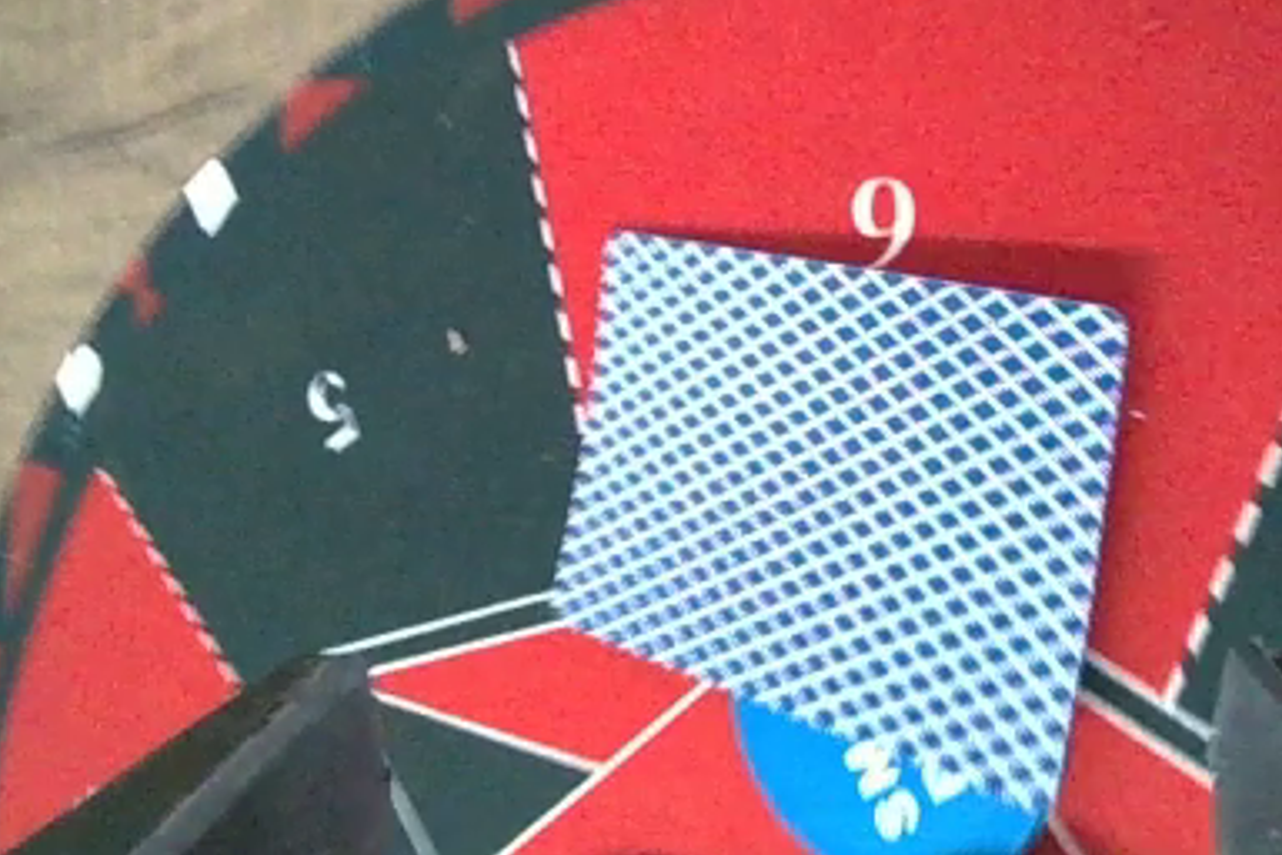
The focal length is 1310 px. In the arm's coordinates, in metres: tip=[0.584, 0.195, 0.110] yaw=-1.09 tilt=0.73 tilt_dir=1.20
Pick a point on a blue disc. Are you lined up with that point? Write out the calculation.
Blue disc: pixel (903, 829)
Where the gripper would land if lowered vertically: (1097, 590)
Offset right in the picture ≈ -0.028 m
Offset up in the picture ≈ -0.035 m
Picture right, in the arm's axes = (cos(yaw), sin(yaw)) = (cos(-1.09), sin(-1.09)) = (0.462, -0.887)
Picture up, in the arm's axes = (-sin(yaw), cos(yaw)) = (0.887, 0.462)
Move = offset right × picture right + offset up × picture up = -0.028 × (0.462, -0.887) + (-0.035) × (0.887, 0.462) = (-0.044, 0.009) m
Target = tip + move = (0.584, 0.195) + (-0.044, 0.009) = (0.540, 0.204) m
Length of the move = √((-0.044)² + 0.009²) = 0.045 m
Lined up (within 0.02 m)? 0.045 ≥ 0.02, so no
